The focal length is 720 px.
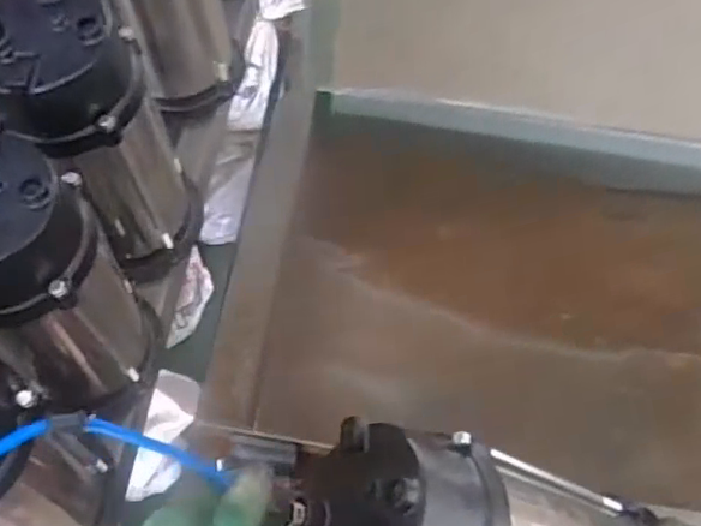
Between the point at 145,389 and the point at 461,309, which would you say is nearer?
the point at 145,389

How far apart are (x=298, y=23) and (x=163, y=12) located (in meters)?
0.914

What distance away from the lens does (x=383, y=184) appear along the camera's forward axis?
89.5cm

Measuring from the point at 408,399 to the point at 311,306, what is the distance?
163 millimetres

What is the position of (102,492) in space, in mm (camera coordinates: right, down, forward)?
(-214, 198, 589)

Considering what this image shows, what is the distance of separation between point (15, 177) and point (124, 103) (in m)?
0.120

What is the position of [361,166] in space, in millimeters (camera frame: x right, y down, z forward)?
(12, -115, 885)

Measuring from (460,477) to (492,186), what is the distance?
1.792 ft

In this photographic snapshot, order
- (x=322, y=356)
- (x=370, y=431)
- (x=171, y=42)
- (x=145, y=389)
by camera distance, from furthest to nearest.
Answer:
(x=322, y=356) → (x=171, y=42) → (x=145, y=389) → (x=370, y=431)

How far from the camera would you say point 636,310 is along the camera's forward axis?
0.905m

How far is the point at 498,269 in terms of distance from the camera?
3.031 ft

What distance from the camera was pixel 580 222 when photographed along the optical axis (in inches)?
35.62

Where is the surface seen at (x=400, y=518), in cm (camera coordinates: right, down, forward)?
(2.8, 14.2, 39.1)

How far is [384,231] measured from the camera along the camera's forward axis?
2.984 ft

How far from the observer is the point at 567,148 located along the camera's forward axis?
0.886m

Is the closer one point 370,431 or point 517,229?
point 370,431

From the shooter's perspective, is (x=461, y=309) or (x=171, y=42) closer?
(x=171, y=42)

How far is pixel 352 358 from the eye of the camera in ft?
2.860

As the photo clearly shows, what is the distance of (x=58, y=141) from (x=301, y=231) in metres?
0.381

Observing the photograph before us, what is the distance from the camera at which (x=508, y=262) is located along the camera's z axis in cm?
92.1

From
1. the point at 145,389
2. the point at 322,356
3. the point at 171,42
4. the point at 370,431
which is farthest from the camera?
the point at 322,356

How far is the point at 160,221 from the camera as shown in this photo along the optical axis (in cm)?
68.3

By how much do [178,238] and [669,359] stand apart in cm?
61.8
